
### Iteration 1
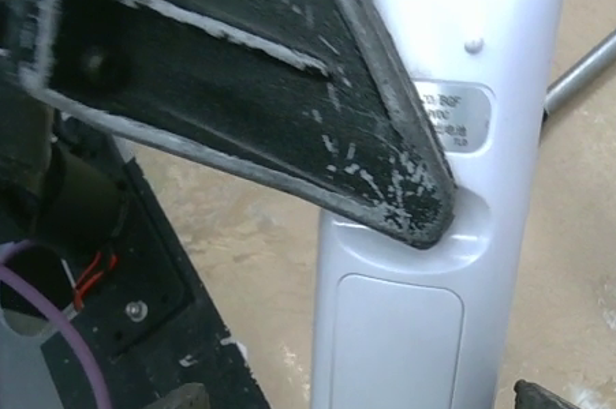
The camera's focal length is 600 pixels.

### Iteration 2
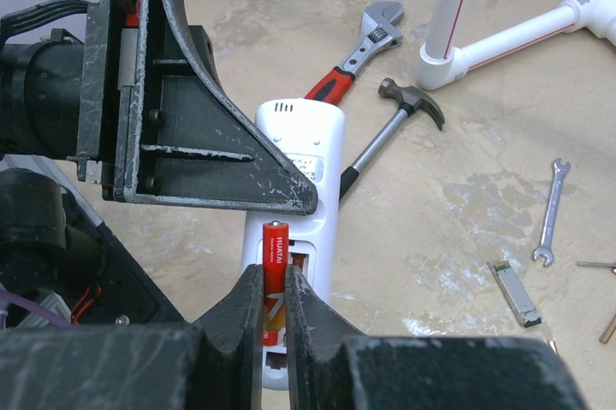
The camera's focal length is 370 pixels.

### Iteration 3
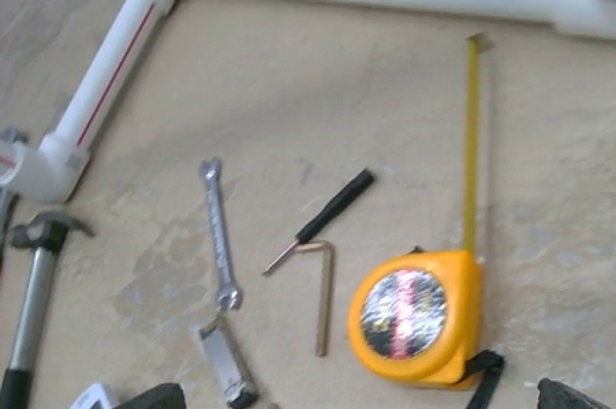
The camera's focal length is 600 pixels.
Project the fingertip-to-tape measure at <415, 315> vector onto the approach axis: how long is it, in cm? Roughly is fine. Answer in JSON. {"answer_cm": 8}
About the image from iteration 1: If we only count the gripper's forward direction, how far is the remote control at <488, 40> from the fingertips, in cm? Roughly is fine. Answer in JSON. {"answer_cm": 2}
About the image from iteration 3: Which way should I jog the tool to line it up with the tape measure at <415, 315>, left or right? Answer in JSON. {"answer": "right"}
